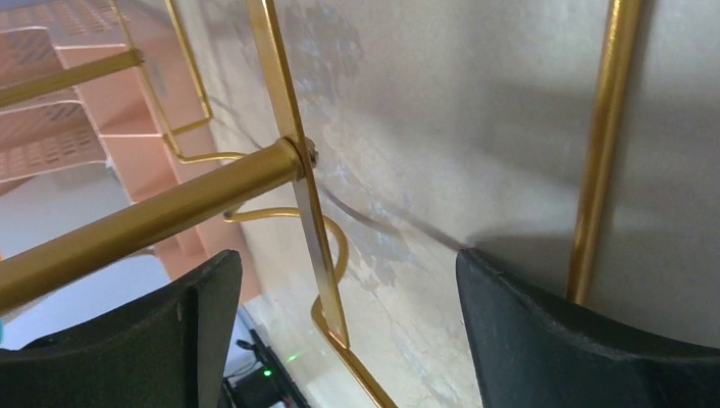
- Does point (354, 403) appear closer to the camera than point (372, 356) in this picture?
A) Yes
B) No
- B) No
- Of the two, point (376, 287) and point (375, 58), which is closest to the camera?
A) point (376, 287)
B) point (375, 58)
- B) point (375, 58)
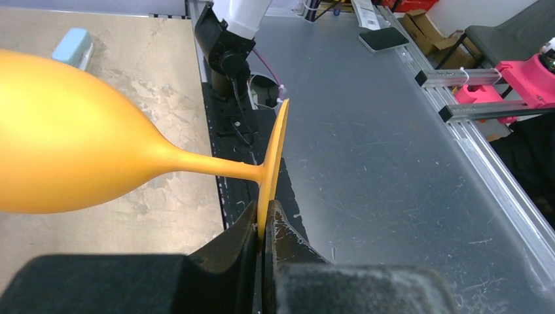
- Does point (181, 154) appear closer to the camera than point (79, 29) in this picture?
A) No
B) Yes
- B) Yes
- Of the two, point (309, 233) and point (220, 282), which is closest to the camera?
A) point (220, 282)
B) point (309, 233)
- A) point (220, 282)
